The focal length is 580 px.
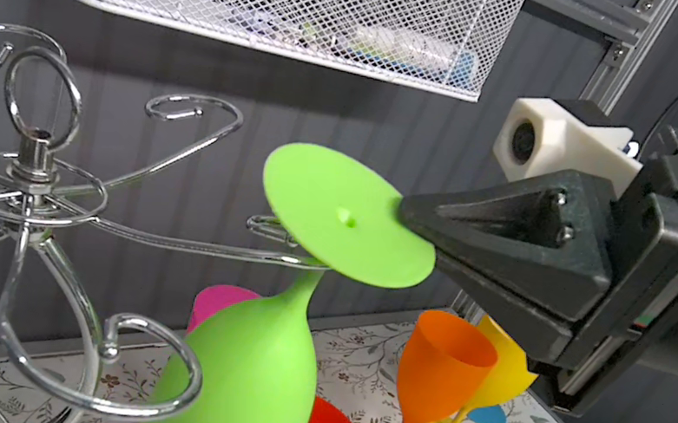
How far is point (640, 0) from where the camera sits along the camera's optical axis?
34.88 inches

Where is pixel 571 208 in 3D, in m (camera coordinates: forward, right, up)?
(0.252, 0.090, -0.001)

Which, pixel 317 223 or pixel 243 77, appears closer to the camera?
pixel 317 223

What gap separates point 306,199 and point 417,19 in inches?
13.72

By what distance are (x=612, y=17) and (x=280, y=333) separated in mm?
734

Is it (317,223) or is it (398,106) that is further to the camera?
(398,106)

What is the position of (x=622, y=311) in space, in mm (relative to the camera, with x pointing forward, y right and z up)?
(225, 100, -36)

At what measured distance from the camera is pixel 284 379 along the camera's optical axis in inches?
10.36

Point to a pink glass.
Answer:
(216, 302)

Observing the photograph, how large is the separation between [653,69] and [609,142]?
2.200 feet

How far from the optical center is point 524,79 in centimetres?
84.8

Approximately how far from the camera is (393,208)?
10.00 inches

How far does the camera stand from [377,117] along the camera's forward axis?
726 millimetres

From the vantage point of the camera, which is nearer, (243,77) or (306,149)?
(306,149)

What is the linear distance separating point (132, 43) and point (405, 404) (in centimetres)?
41.6

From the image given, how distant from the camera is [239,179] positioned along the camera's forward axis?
65.5 centimetres

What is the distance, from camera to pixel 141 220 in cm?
60.4

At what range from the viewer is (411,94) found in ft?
2.423
